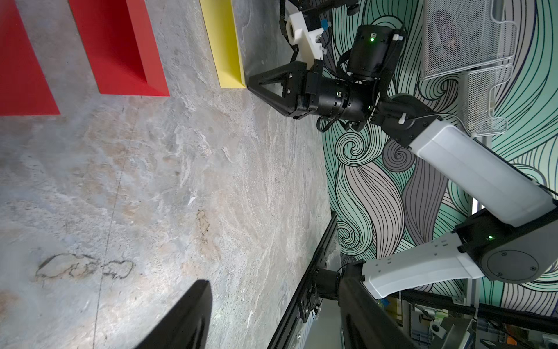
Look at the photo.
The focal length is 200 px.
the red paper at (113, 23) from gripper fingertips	23.2 centimeters
